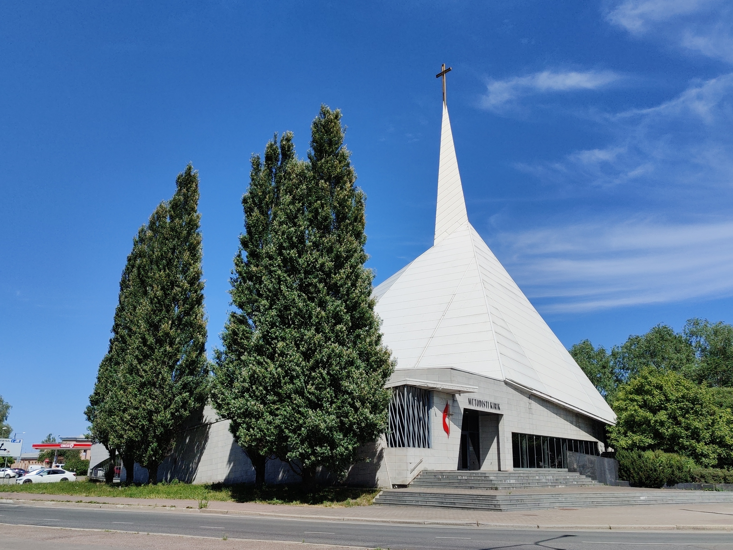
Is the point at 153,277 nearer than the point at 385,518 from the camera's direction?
No

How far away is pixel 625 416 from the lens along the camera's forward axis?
38.1 metres

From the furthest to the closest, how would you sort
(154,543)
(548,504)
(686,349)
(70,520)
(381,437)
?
1. (686,349)
2. (381,437)
3. (548,504)
4. (70,520)
5. (154,543)

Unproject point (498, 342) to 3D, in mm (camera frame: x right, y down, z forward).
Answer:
(8289, 4213, 33844)

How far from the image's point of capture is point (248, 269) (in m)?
24.2

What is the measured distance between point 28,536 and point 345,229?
15.2 m

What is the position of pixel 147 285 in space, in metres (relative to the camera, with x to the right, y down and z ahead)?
(-11.90, 0.58, 29.27)

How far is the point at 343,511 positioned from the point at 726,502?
1800 cm

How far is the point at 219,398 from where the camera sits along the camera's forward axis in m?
22.5

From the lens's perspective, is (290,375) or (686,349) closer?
(290,375)

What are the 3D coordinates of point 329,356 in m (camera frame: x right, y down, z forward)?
(-1.42, 3.11, 20.64)

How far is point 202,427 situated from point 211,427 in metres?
0.90

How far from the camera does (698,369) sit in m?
66.7

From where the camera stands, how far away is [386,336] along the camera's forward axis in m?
38.0

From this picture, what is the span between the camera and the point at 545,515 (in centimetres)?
1681

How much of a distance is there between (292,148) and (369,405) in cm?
1312

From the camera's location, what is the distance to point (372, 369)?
2178cm

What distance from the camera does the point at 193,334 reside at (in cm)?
2883

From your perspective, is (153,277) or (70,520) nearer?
(70,520)

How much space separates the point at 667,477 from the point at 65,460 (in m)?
76.9

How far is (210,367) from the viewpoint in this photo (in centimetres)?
2452

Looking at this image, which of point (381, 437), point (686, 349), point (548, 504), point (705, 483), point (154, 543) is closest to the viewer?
point (154, 543)

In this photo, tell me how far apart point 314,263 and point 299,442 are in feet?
22.9
